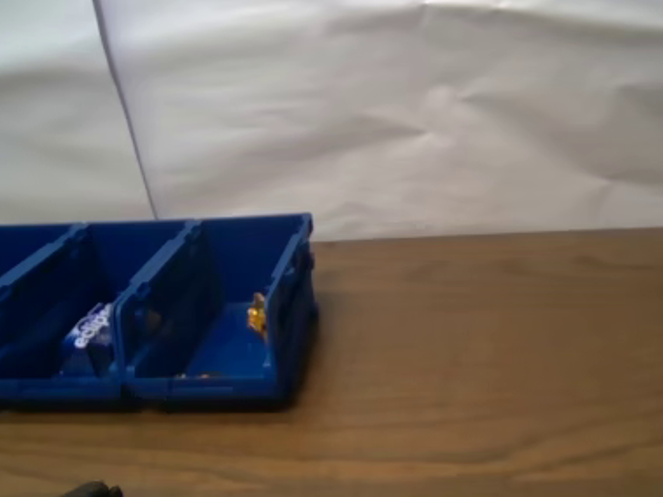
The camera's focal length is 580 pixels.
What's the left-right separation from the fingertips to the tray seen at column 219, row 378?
About 0.11 meters to the left, I think.
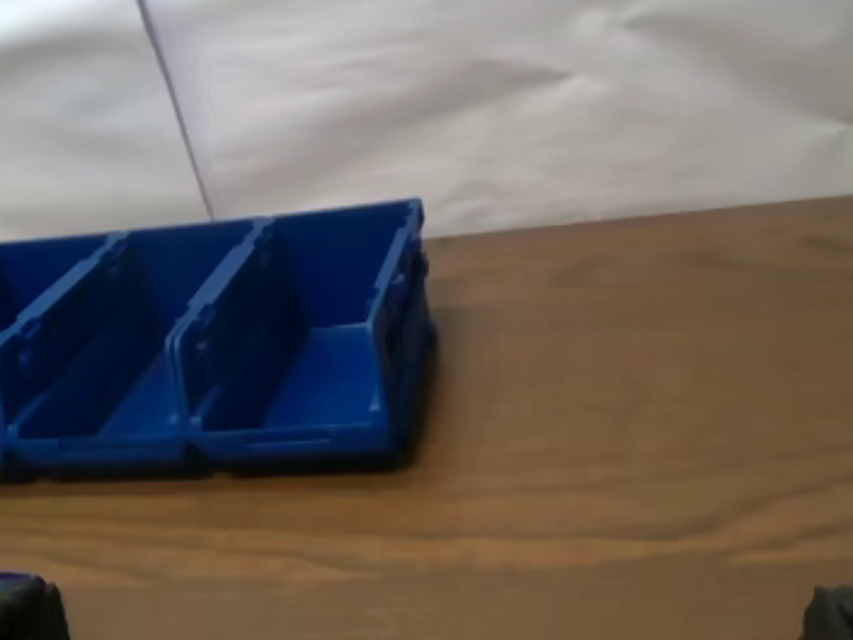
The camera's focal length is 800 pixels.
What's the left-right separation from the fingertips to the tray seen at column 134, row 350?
About 0.20 meters to the left, I think.
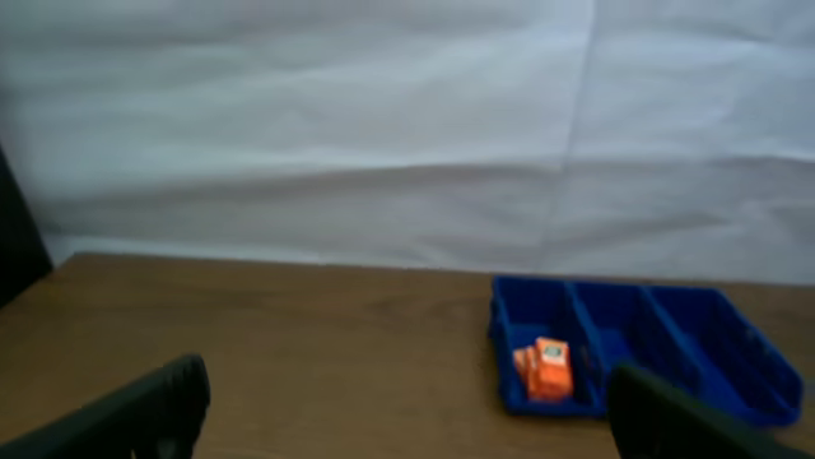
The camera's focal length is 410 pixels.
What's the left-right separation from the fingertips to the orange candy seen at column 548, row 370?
About 0.15 meters to the right, I think.
